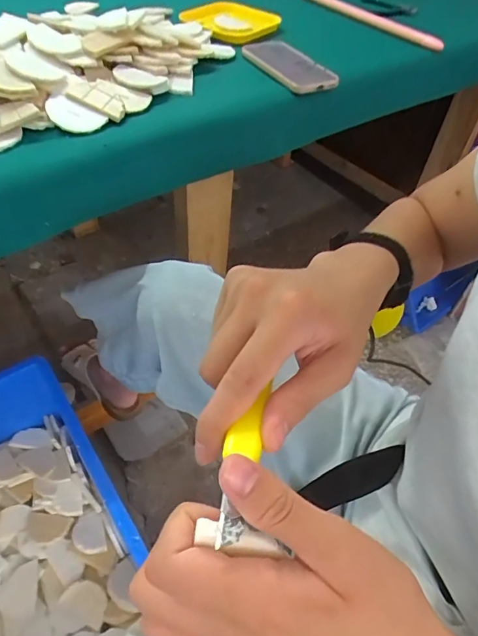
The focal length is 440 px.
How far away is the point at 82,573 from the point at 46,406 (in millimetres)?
257

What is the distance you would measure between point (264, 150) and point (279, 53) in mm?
170

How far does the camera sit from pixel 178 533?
0.548ft

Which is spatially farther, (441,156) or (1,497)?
(441,156)

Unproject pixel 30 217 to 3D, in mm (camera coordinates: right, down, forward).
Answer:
(-218, -105, 454)

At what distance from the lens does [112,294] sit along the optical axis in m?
0.585

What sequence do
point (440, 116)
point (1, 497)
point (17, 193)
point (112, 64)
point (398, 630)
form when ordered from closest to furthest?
point (398, 630)
point (17, 193)
point (112, 64)
point (1, 497)
point (440, 116)

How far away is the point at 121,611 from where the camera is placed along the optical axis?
0.584 m

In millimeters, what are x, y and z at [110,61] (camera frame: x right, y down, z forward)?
(-165, -329, 553)

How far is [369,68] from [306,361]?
65.4 cm

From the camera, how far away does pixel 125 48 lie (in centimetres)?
55.5

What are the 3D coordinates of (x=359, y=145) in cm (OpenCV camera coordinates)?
(30.6, -43.8, 110.6)

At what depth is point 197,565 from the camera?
0.160 meters

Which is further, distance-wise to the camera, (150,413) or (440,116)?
(440,116)

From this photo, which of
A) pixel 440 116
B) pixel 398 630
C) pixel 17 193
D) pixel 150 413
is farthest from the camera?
pixel 440 116

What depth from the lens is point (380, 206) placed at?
4.670ft

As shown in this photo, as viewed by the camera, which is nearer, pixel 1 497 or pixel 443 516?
pixel 443 516

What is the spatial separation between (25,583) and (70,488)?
0.421ft

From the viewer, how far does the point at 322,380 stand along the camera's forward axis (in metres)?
0.209

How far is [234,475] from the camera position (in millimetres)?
168

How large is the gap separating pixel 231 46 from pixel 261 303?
1.989 ft

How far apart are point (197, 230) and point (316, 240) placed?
77.4 cm

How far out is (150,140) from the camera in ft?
1.653
